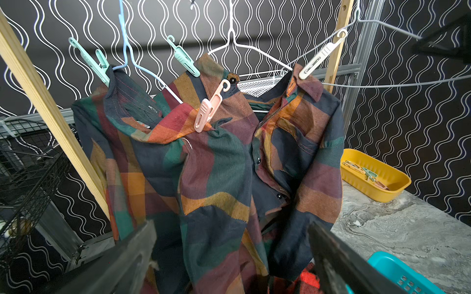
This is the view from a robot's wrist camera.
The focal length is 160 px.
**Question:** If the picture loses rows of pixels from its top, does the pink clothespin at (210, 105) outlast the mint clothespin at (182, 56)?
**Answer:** yes

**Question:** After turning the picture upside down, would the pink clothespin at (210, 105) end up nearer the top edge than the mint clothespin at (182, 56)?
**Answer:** yes

